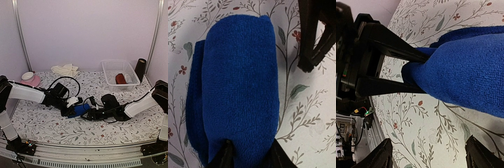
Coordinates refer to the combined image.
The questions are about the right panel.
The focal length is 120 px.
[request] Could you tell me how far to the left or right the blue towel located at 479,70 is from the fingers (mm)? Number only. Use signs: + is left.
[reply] -29
